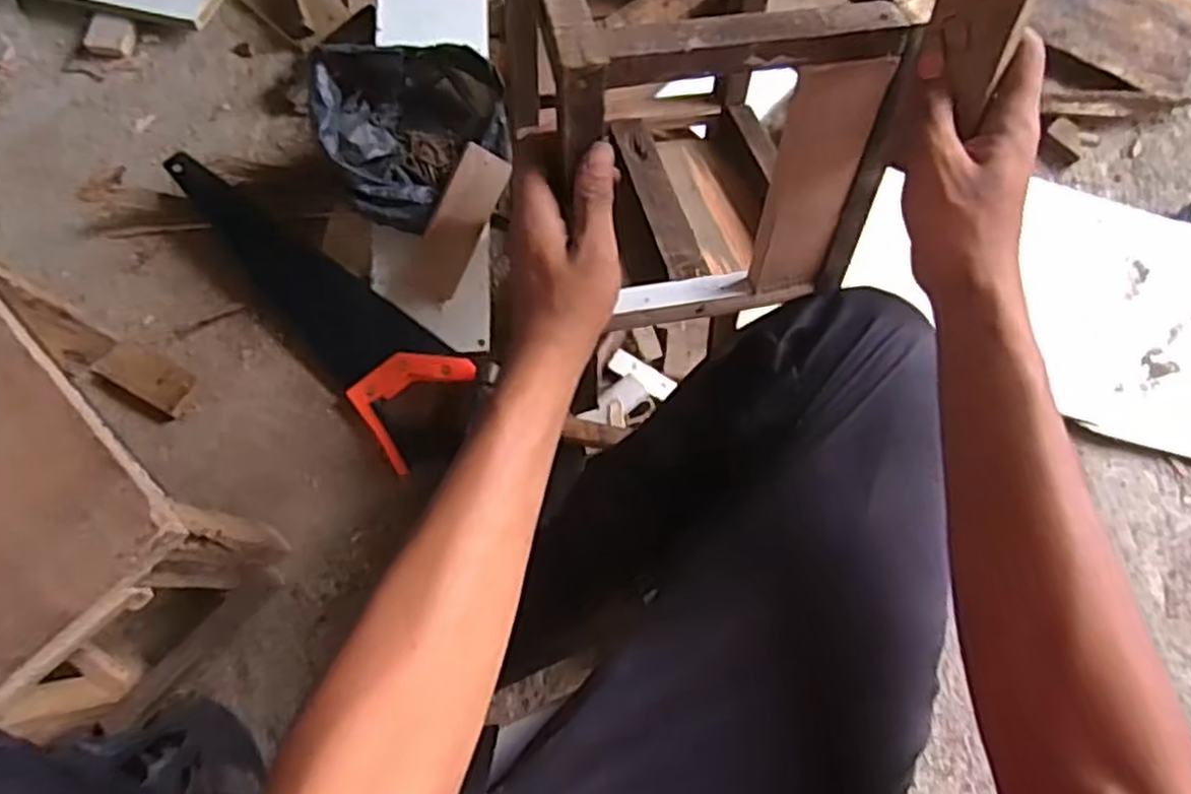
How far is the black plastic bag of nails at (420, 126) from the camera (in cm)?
76.6
